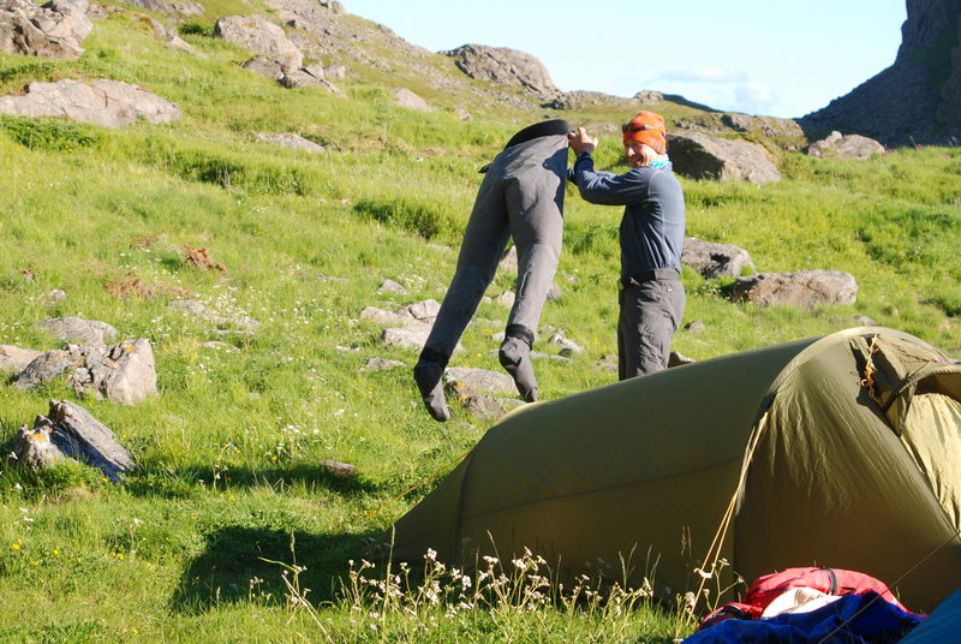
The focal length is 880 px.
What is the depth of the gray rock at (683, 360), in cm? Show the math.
Opposite edges: (667, 366), (695, 360)
True span: about 33.2 cm
Apparent span = sqrt((695 - 667)^2 + (366 - 360)^2) = 29 px
Distance = focal length * true span / apparent span = 880 * 33.2 / 29 = 1007.4 cm
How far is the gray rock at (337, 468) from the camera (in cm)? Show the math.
Opposite edges: (321, 464), (357, 472)
True span: about 32.2 cm
Apparent span = sqrt((357 - 321)^2 + (472 - 464)^2) = 37 px
Distance = focal length * true span / apparent span = 880 * 32.2 / 37 = 765.8 cm
